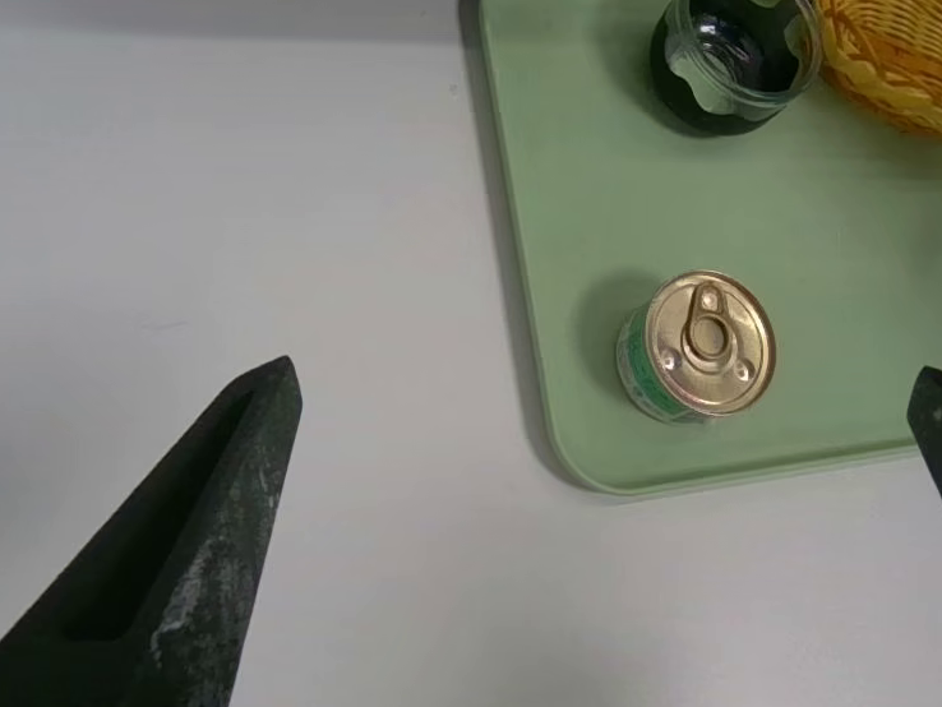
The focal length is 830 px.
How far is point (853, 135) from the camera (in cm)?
46.0
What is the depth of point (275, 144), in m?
0.353
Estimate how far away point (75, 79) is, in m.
0.332
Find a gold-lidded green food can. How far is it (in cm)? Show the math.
Position in the image: (696, 352)
Edge pixels: (624, 386), (764, 316)
Span in the image = √((764 − 624)² + (386 − 316)²) = 157 px
Actual span ≈ 7.1 cm
Depth = focal length × actual span ÷ span in the image = 830 × 7.1 ÷ 157 = 37.5 cm
